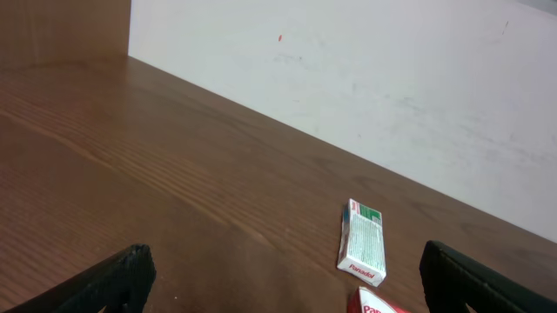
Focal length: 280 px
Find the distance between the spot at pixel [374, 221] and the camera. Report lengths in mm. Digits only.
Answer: 384
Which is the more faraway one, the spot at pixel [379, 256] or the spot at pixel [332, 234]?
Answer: spot at pixel [332, 234]
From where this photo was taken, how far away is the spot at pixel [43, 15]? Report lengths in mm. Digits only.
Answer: 481
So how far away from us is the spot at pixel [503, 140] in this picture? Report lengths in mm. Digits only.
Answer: 528
